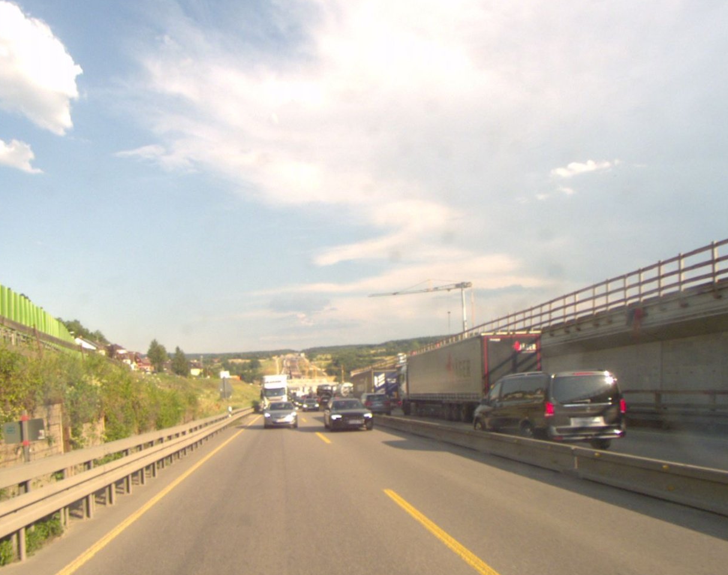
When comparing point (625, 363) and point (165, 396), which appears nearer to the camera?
point (165, 396)

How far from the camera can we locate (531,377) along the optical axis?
24220 millimetres

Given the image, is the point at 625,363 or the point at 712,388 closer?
the point at 712,388

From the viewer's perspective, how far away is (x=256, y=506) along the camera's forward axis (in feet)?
25.5

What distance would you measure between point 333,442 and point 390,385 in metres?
34.3

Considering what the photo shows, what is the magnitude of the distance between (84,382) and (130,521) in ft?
16.8

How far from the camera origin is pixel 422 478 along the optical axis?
10505mm

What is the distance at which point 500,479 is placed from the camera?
398 inches

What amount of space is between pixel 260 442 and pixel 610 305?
1734 cm

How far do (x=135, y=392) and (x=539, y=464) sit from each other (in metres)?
11.3

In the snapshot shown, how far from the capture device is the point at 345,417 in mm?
24282

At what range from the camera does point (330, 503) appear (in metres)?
7.97

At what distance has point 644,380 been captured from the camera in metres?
26.4

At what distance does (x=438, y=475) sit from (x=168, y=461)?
6.60 m

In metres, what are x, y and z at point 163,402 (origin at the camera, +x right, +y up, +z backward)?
(-7.98, -4.44, -20.19)

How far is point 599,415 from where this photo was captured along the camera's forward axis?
1233 centimetres

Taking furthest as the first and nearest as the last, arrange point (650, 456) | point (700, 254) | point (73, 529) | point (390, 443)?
point (700, 254) → point (390, 443) → point (650, 456) → point (73, 529)

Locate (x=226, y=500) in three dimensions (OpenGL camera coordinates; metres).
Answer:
(-2.30, -3.50, -8.35)

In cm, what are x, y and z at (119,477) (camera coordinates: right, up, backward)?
(-386, -293, -769)

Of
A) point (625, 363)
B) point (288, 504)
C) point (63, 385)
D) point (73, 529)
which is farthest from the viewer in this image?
point (625, 363)

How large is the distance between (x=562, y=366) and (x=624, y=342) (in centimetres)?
648

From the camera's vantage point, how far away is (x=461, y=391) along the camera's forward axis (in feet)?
88.5

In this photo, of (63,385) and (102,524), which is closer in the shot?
(102,524)
